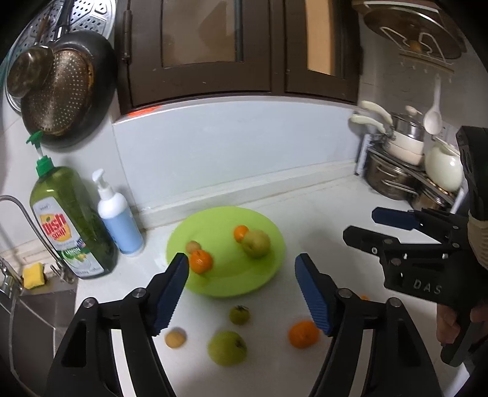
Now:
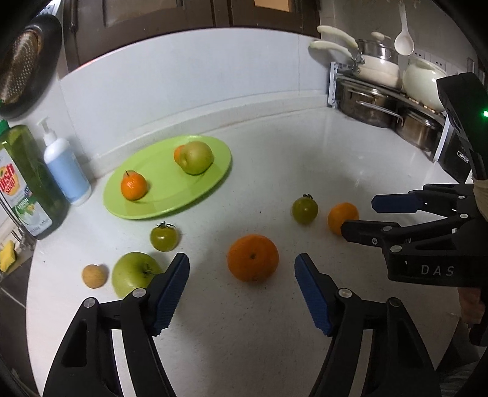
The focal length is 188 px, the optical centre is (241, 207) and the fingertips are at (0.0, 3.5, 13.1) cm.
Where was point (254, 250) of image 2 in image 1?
[308, 333]
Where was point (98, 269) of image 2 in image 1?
[177, 332]
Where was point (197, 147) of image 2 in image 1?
[259, 238]
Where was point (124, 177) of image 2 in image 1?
[193, 254]
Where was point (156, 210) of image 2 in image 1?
[226, 290]
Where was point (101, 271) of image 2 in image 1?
[179, 333]
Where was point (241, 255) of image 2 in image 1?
[299, 335]
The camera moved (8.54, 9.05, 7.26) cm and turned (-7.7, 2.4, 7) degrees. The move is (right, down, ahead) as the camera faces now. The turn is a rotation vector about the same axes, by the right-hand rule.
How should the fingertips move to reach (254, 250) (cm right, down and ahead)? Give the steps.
Match in image 1: (308, 333)
Lens distortion: too large to triangulate
Depth by eye ≈ 14.2 cm
Right of the camera ≈ 1.0 cm
Down from the camera ≈ 3.4 cm
Offset = (right, down, depth) − fingertips = (1.0, 3.4, 14.2) − (0.0, 3.5, 13.1) = (1.0, -0.1, 1.1) cm
Between the fingers? maybe
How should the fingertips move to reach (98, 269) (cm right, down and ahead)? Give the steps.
Match in image 1: (177, 332)
Lens distortion: too large to triangulate
Depth by eye ≈ 15.4 cm
Right of the camera ≈ -15.8 cm
Down from the camera ≈ 6.9 cm
Offset = (right, down, depth) − fingertips = (-15.8, 6.9, 15.4) − (0.0, 3.5, 13.1) = (-15.8, 3.4, 2.3) cm
Between the fingers? no
